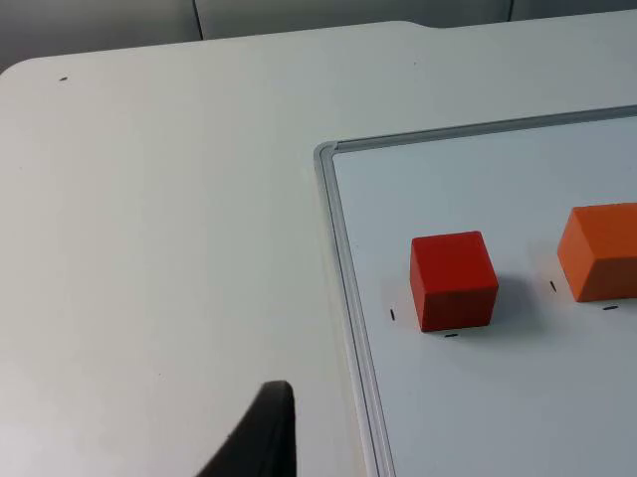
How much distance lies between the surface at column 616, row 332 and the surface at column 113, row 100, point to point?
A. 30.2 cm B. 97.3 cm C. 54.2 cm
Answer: C
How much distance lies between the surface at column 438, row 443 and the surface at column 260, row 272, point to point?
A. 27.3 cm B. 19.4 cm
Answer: B
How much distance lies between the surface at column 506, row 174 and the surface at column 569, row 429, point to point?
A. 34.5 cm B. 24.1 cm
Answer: B
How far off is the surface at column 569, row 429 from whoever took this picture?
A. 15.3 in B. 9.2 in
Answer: A
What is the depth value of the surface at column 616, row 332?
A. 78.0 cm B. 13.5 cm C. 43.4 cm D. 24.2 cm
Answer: C
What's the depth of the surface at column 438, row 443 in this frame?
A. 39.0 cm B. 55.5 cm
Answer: A
